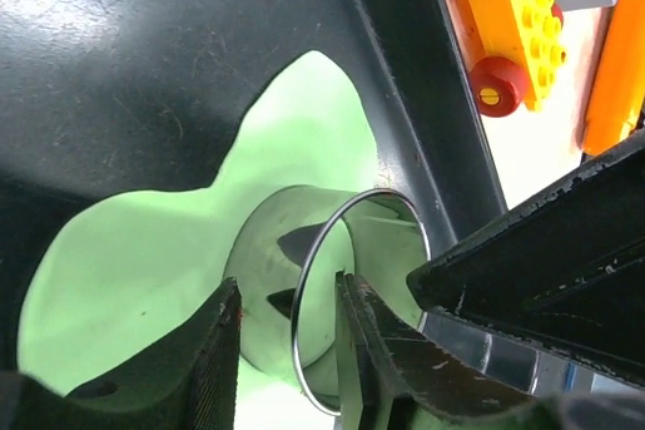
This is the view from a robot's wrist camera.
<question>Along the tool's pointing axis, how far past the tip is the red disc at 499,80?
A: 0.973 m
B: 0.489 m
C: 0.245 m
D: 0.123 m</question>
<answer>D</answer>
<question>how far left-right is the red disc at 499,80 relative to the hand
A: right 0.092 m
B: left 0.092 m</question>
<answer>A</answer>
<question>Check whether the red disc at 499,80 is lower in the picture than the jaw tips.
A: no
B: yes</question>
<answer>A</answer>
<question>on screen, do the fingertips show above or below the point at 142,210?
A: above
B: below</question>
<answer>B</answer>
